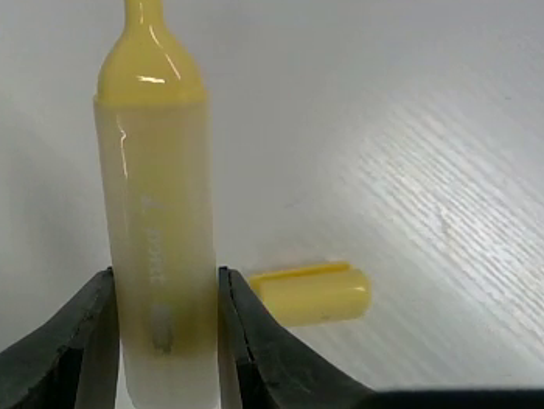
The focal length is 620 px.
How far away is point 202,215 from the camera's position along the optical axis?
135mm

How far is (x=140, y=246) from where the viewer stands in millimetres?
130

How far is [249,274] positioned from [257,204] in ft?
0.09

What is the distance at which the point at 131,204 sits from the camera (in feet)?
0.42

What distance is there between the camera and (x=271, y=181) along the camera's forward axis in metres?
0.24

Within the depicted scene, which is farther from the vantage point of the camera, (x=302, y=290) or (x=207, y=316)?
(x=302, y=290)

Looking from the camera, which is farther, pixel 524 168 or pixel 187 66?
pixel 524 168

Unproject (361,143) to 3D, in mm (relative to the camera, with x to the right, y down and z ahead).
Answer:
(34, -24, 246)

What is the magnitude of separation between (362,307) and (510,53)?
117 mm

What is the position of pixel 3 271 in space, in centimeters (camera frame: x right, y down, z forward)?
(-10.4, 2.6, 22.8)

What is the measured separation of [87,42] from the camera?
238 millimetres

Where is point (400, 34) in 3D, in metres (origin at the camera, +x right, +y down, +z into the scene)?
(0.050, -0.067, 0.250)

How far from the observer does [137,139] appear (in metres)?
0.12

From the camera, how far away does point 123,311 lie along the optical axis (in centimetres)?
13.8

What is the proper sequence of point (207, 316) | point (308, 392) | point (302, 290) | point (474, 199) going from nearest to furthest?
1. point (308, 392)
2. point (207, 316)
3. point (302, 290)
4. point (474, 199)

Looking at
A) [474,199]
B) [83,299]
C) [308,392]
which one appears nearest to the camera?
[308,392]

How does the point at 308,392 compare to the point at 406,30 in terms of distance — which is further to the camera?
the point at 406,30

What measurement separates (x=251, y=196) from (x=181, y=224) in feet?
0.36

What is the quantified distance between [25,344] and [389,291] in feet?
0.56

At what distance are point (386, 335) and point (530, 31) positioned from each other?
0.13 metres

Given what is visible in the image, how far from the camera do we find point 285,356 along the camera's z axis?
0.09 metres

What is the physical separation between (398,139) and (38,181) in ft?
0.47

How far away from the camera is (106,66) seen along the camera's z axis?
121 millimetres
